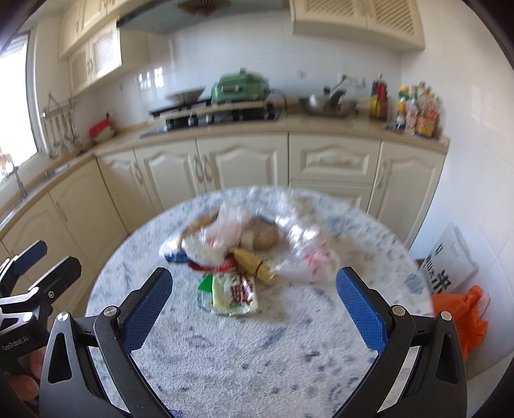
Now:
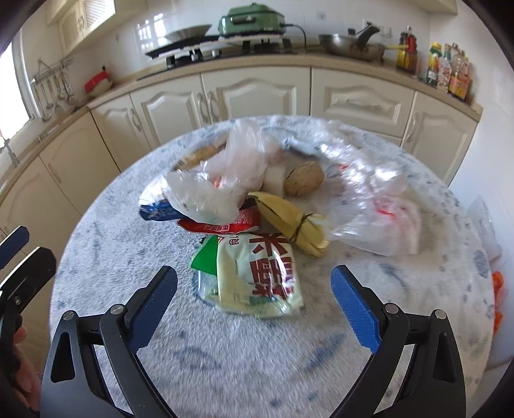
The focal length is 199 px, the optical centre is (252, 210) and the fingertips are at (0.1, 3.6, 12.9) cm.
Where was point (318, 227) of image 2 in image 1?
[268, 267]
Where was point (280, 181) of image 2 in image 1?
[250, 241]
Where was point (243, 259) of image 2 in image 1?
[227, 285]
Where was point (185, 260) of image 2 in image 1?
[193, 287]
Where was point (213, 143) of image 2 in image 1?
[208, 214]
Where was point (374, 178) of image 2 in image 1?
[303, 237]
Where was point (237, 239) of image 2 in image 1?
[223, 274]
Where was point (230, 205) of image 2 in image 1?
[219, 256]
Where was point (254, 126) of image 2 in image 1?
[234, 206]
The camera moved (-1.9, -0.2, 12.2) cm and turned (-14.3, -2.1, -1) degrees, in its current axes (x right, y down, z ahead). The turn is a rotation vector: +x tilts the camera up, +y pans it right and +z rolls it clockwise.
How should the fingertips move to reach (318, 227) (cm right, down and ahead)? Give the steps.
Same point in image 1: (268, 267)
Lens distortion: small
With the camera's turn undone = (268, 267) rotated by (14.3, 2.1, 1) degrees = (274, 216)
Parallax in x = 274 − 318 = -44 px
Pixels from centre = 274 − 252 = 22 px
Depth = (focal length × move right − pixels from centre × move ahead) / parallax = (199 × (-1.9) − 22 × 12.2) / (-44) = (-378.1 − 268.4) / (-44) = -646.5 / (-44) = 14.7 cm
Right of the camera ≈ 5.1 cm
Down from the camera ≈ 1.2 cm
From the fingertips = (right, down, depth) − fingertips = (5.1, 1.2, 14.7) − (0.1, 3.6, 12.9) = (5.0, -2.4, 1.8) cm
Would closing now pinch that exact spot? no
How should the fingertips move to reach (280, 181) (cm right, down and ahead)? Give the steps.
Same point in image 1: (250, 241)
Lens distortion: small
With the camera's turn undone = (250, 241) rotated by (14.3, 2.1, 1) degrees = (257, 191)
Parallax in x = 257 − 280 = -23 px
Pixels from centre = 257 − 252 = 5 px
Depth = (focal length × move right − pixels from centre × move ahead) / parallax = (199 × (-1.9) − 5 × 12.2) / (-23) = (-378.1 − 61) / (-23) = -439.1 / (-23) = 19.1 cm
Right of the camera = (x − centre x) × depth / focal length = (280 − 252) × 19.1 / 199 = 2.7 cm
Down from the camera = (y − centre y) × depth / focal length = (181 − 210) × 19.1 / 199 = -2.8 cm
From the fingertips = (right, down, depth) − fingertips = (2.7, -2.8, 19.1) − (0.1, 3.6, 12.9) = (2.6, -6.4, 6.2) cm
Would closing now pinch that exact spot? no
